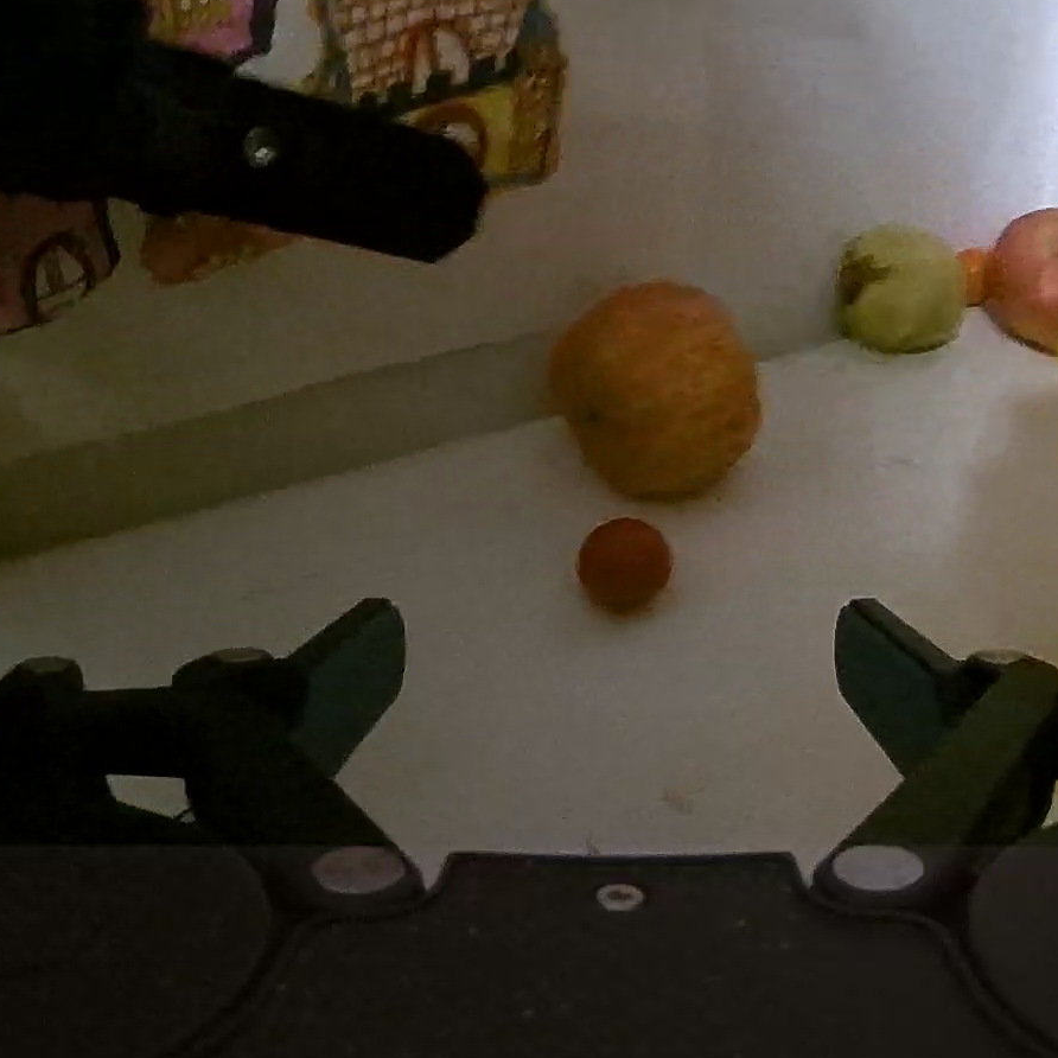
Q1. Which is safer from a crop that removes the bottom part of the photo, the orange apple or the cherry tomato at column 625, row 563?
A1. the orange apple

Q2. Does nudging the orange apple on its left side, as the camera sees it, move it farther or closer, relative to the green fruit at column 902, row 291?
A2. closer

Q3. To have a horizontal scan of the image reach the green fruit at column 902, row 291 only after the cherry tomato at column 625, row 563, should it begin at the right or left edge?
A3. left

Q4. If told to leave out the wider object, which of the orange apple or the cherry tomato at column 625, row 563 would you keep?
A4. the cherry tomato

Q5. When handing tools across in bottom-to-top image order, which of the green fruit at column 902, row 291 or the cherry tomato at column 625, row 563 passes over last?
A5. the green fruit

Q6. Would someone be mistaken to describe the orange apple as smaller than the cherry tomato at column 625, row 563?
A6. yes

